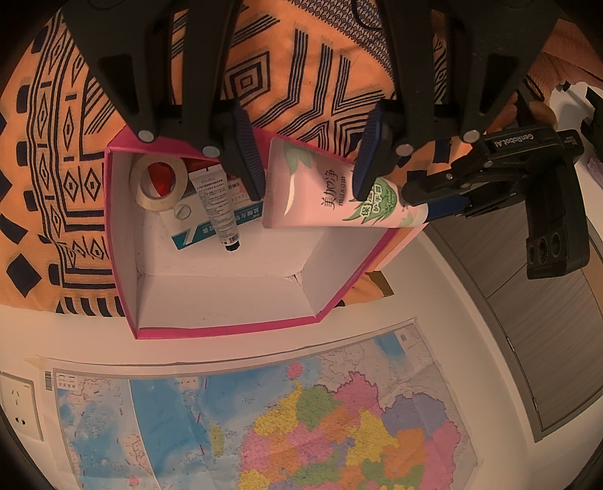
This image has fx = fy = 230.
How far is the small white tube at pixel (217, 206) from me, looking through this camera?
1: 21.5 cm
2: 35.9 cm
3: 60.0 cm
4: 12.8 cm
1
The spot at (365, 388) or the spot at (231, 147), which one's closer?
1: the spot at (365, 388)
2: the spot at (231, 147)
2
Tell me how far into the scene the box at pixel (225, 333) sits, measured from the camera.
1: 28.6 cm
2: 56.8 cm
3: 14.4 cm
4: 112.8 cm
1
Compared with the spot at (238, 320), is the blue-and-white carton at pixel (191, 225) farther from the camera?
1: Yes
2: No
2
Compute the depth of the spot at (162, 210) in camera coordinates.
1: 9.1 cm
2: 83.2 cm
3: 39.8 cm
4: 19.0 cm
4
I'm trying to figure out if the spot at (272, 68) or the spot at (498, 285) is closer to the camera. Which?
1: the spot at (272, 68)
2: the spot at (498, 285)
1
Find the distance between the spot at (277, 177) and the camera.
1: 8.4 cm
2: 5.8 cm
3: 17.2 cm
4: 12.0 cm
4
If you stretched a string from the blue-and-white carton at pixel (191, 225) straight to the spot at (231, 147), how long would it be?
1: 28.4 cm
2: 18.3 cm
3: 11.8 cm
2
